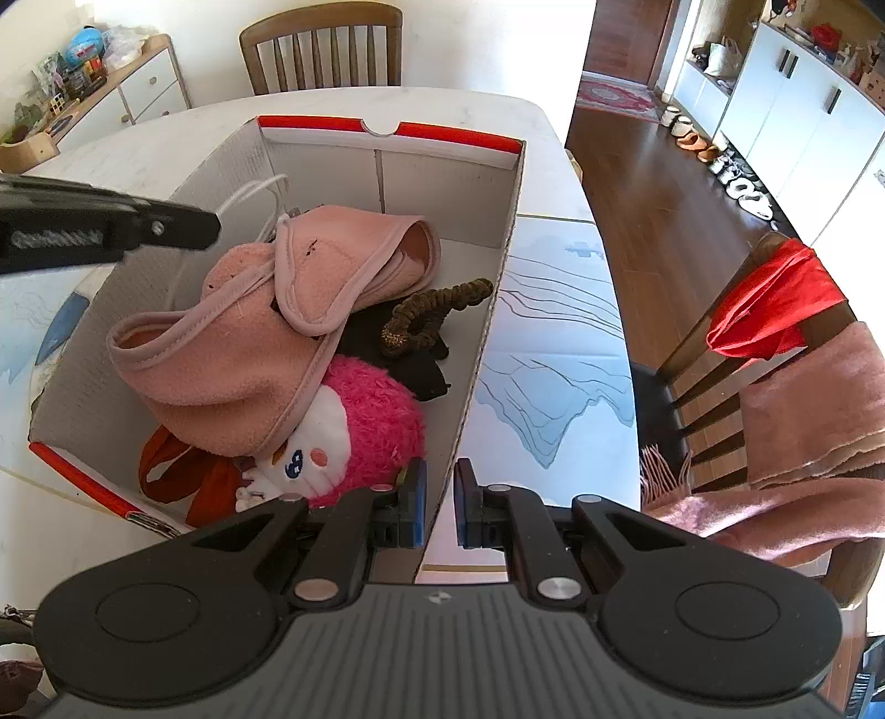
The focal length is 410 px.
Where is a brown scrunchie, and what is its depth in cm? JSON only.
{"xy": [425, 310], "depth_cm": 24.0}
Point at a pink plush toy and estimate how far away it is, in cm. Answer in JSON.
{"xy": [360, 430], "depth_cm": 17.2}
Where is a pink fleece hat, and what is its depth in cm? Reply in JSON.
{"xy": [228, 373], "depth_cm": 15.9}
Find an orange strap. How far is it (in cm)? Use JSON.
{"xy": [210, 475], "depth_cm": 17.3}
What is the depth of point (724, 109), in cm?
160.7
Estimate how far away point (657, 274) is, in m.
1.329
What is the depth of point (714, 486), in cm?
50.4
